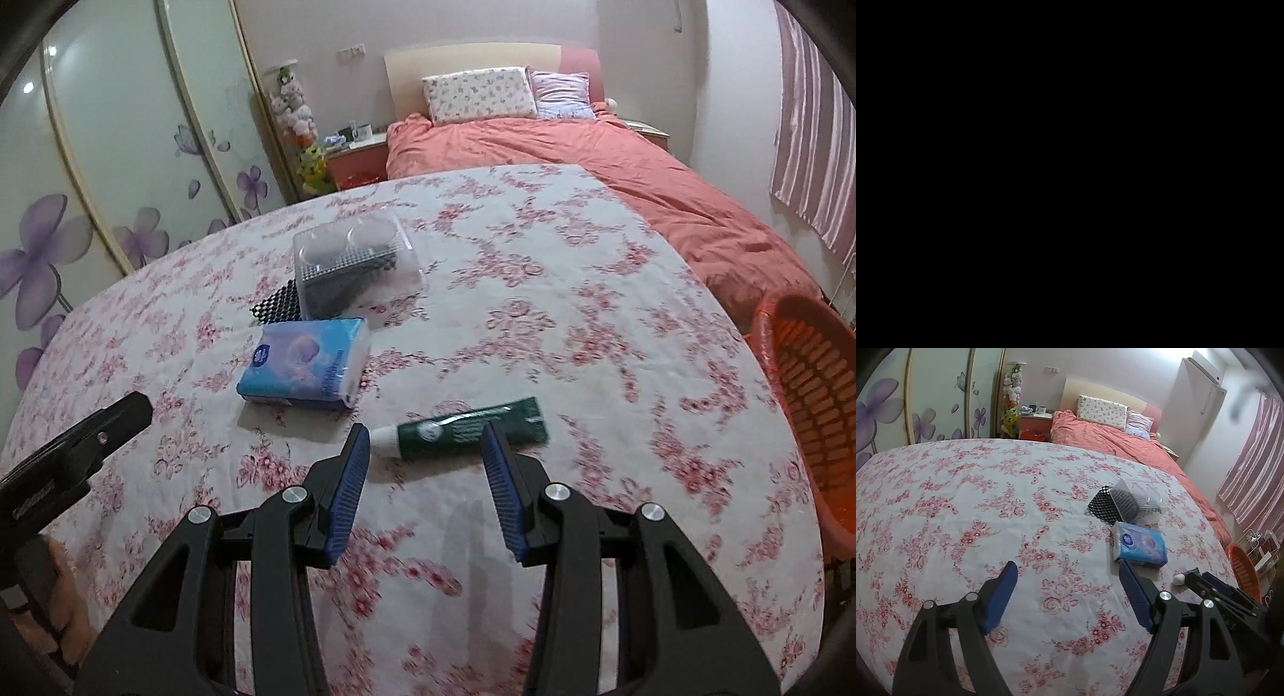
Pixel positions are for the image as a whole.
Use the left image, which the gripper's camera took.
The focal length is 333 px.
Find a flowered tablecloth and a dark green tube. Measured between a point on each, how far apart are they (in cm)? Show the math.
Flowered tablecloth: at (535, 331), depth: about 18.3 cm
Dark green tube: at (461, 428), depth: about 13.7 cm
Offset in the image plane: about 6.5 cm
Depth offset = 18.3 - 13.7 = 4.6 cm
Distance = sqrt(offset in the image plane^2 + depth offset^2) = sqrt(6.5^2 + 4.6^2) = 8.0 cm
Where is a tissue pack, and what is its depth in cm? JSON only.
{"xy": [308, 366], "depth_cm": 16.2}
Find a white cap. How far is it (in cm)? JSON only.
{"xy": [385, 437], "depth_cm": 13.9}
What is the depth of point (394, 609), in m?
0.10
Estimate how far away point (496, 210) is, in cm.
28.6
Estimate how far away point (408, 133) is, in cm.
151.6
